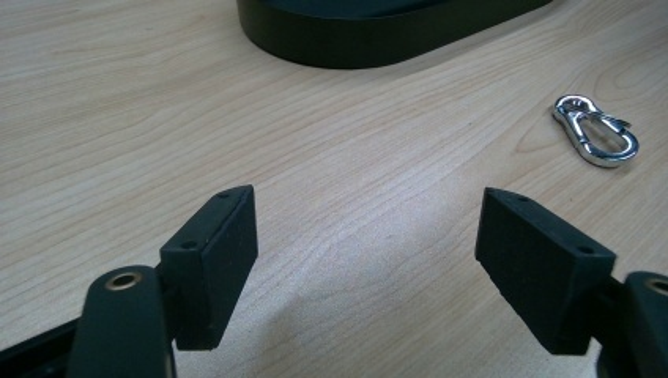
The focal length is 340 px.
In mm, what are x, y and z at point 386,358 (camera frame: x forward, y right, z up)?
(110, 17, -55)

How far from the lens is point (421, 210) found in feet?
0.480

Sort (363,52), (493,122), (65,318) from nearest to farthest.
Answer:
(65,318) < (493,122) < (363,52)

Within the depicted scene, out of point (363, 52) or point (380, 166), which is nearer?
point (380, 166)

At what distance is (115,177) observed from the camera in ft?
0.511

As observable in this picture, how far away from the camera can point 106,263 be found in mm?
129

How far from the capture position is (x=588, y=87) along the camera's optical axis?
20.4cm

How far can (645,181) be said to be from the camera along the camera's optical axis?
0.518ft

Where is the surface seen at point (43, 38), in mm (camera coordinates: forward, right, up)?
(230, -197, 102)

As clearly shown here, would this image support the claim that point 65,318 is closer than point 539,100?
Yes

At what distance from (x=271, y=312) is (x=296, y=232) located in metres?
0.033

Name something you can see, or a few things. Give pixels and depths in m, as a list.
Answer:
- clip (596, 136): 0.177 m

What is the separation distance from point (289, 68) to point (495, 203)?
0.532ft

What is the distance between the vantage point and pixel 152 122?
0.179m

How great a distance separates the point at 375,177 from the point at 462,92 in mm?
86

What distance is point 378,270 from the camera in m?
0.129

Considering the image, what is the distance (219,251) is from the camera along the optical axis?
0.072 m

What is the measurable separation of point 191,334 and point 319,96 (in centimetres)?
15.1
